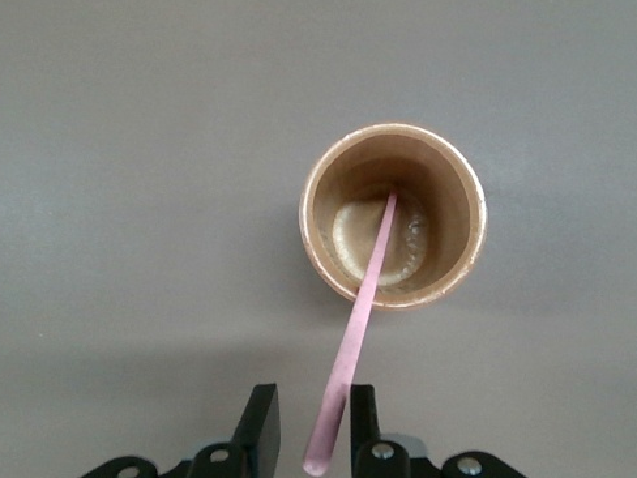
Find the depth of point [457, 42]. 33.4 cm
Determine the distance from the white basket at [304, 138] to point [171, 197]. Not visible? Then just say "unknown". unknown
Determine whether the chopstick is located at a distance greater than 10 cm from the camera. Not visible? Then just say "unknown". yep
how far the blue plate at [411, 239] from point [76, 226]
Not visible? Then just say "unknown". unknown
